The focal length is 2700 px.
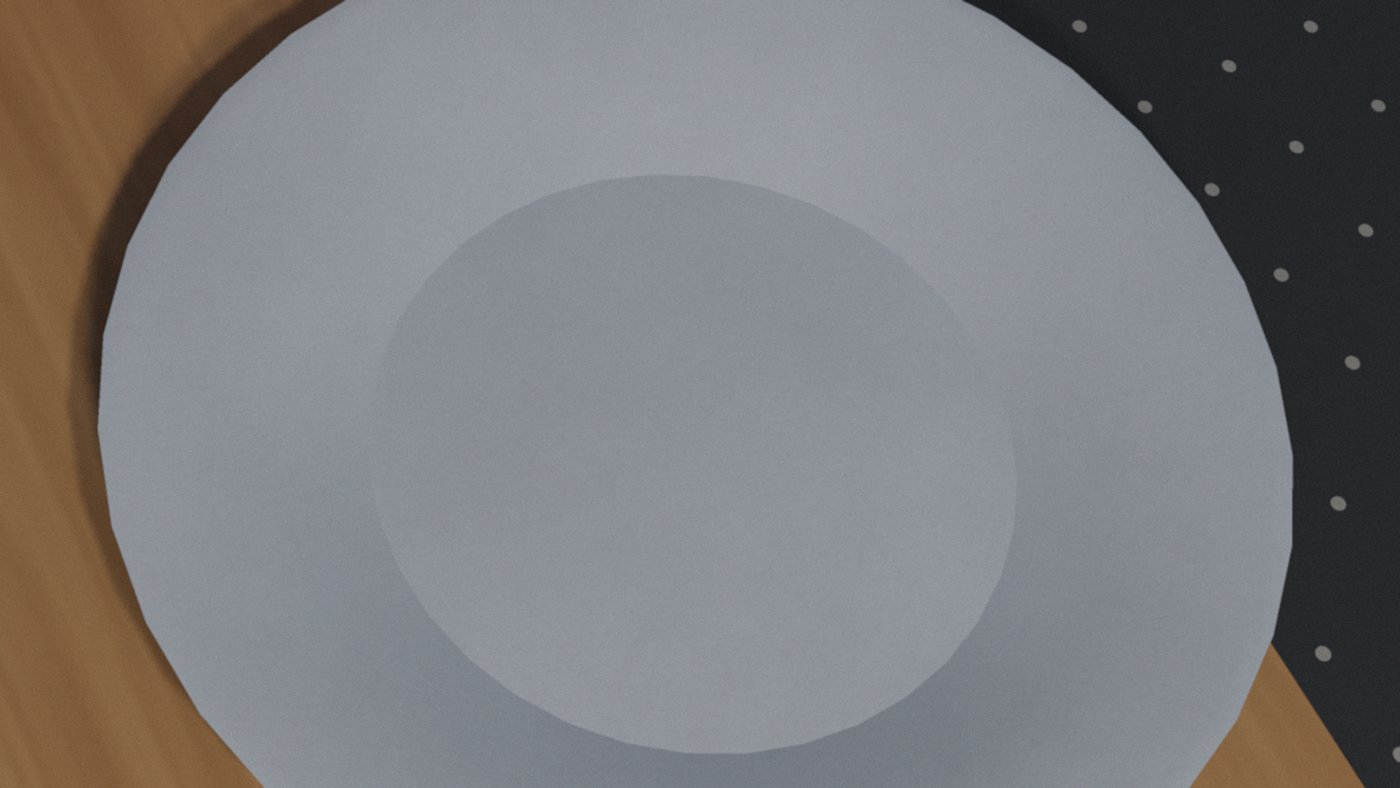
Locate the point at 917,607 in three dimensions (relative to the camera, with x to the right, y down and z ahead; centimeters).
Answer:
(3.1, 3.0, 37.9)

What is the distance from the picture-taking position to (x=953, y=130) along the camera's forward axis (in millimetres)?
410

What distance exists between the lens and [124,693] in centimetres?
35.9

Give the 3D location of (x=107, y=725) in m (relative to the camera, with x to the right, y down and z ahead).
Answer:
(-0.078, 0.044, 0.357)

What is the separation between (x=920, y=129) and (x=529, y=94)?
60 millimetres

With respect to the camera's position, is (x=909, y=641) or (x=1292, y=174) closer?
(x=909, y=641)

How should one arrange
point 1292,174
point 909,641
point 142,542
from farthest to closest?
point 1292,174
point 909,641
point 142,542

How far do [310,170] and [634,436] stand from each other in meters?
0.06

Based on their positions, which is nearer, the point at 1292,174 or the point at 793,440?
the point at 793,440

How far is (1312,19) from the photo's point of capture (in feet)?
1.47

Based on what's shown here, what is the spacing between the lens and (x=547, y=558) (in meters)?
0.37

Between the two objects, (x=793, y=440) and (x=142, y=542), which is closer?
(x=142, y=542)

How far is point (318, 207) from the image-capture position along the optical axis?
387mm

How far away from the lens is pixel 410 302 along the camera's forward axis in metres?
0.39

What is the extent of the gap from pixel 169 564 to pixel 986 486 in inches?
4.63

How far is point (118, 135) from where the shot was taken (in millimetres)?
402

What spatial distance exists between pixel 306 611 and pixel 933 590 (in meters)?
0.09

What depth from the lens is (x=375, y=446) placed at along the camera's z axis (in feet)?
1.24

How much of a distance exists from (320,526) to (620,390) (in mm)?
49

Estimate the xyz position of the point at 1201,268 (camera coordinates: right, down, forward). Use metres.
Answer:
(0.074, -0.018, 0.397)

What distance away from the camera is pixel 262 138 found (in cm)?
38.6

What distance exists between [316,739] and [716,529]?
0.222 feet

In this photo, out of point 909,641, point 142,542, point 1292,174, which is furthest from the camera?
point 1292,174
